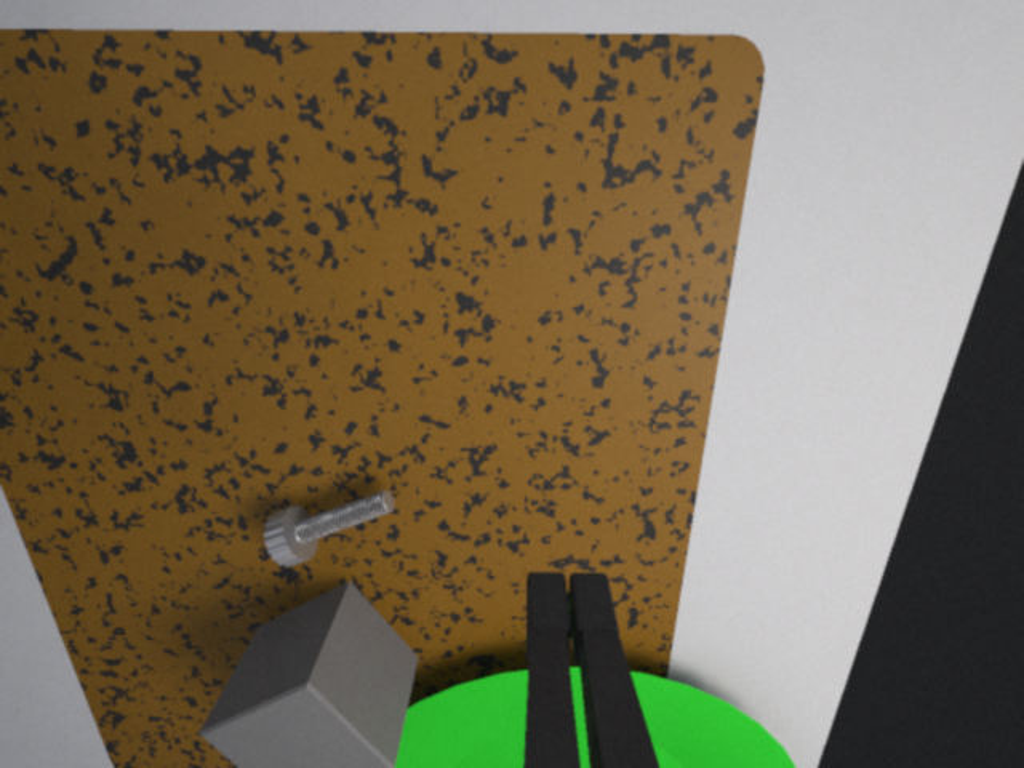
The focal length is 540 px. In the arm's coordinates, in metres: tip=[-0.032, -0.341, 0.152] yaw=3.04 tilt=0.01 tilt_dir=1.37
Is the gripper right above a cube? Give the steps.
Cube: at (317, 690)
Where the gripper would land: (544, 378)
Offset right in the picture ≈ -0.085 m
Offset up in the picture ≈ -0.109 m
Picture right, in the arm's axes = (cos(yaw), sin(yaw)) = (cos(3.04), sin(3.04)) = (-0.995, 0.101)
Picture up, in the arm's axes = (-sin(yaw), cos(yaw)) = (-0.101, -0.995)
Move = offset right * picture right + offset up * picture up = -0.085 * (-0.995, 0.101) + (-0.109) * (-0.101, -0.995) = (0.096, 0.100) m
New position = tip + move = (-0.032, -0.341) + (0.096, 0.100) = (0.064, -0.241) m
Distance to move = sqrt(0.096^2 + 0.100^2) = 0.139 m
Lined up (within 0.02 m)? 0.139 >= 0.02, so no
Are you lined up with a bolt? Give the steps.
Bolt: at (300, 530)
Where the gripper would land: (544, 378)
Offset right in the picture ≈ -0.102 m
Offset up in the picture ≈ -0.066 m
Picture right, in the arm's axes = (cos(yaw), sin(yaw)) = (cos(3.04), sin(3.04)) = (-0.995, 0.101)
Picture up, in the arm's axes = (-sin(yaw), cos(yaw)) = (-0.101, -0.995)
Move = offset right * picture right + offset up * picture up = -0.102 * (-0.995, 0.101) + (-0.066) * (-0.101, -0.995) = (0.108, 0.055) m
New position = tip + move = (-0.032, -0.341) + (0.108, 0.055) = (0.076, -0.286) m
Distance to move = sqrt(0.108^2 + 0.055^2) = 0.121 m
Lined up (within 0.02 m)? 0.121 >= 0.02, so no
